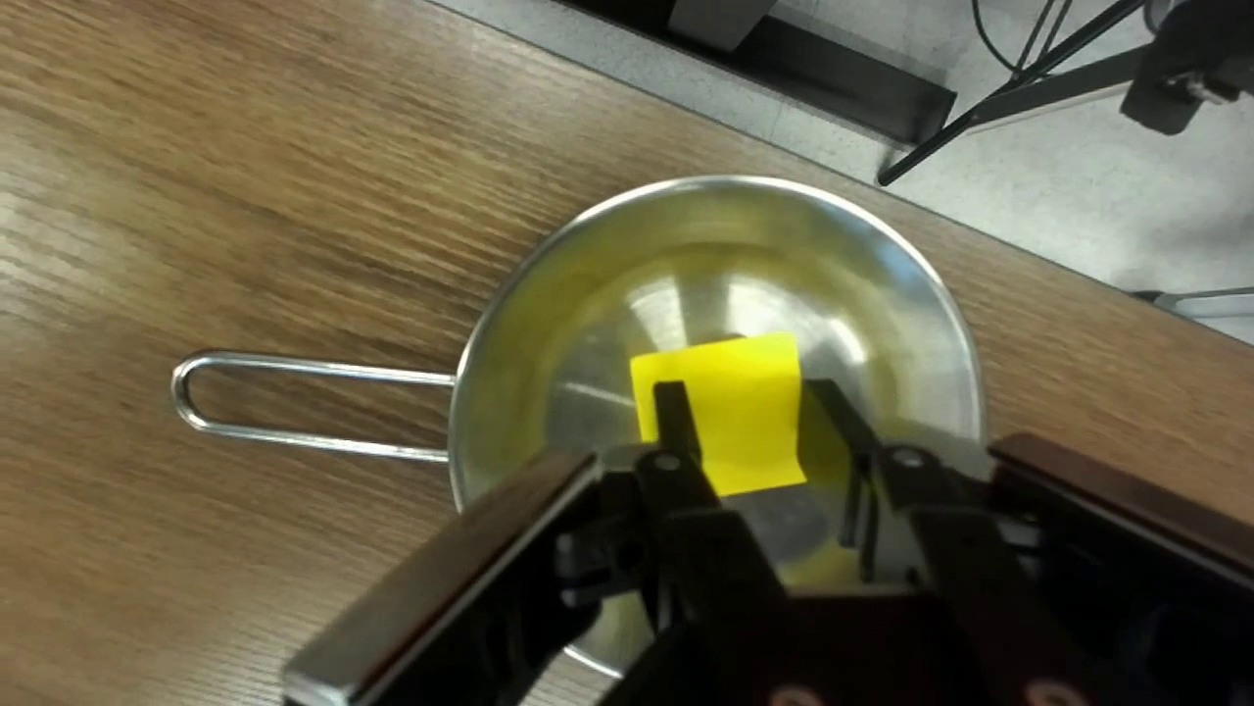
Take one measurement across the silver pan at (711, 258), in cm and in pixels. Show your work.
Physical span ≈ 19.5 cm
Edge pixels: (172, 384), (956, 305)
Apparent span = √((956 − 172)² + (384 − 305)²) = 788 px
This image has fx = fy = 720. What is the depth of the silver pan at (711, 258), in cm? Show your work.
Depth = focal length × physical span ÷ apparent span = 720 × 19.5 ÷ 788 = 17.8 cm
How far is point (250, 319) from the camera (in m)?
0.195
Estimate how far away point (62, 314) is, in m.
0.193
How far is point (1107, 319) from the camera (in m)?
0.205
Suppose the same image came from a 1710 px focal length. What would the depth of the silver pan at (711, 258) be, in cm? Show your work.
Depth = focal length × physical span ÷ apparent span = 1710 × 19.5 ÷ 788 = 42.3 cm
